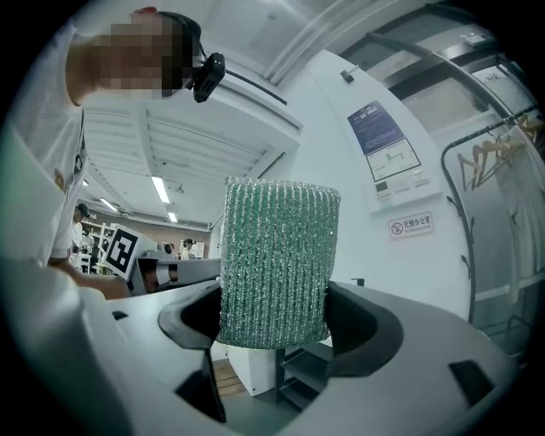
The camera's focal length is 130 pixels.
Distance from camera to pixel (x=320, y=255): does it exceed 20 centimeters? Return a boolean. false
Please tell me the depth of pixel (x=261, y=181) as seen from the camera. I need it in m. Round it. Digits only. 0.10
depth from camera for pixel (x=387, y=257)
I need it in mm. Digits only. 577
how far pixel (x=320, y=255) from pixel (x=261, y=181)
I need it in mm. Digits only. 76
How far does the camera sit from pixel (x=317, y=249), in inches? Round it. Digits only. 4
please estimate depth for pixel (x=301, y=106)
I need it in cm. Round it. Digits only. 153
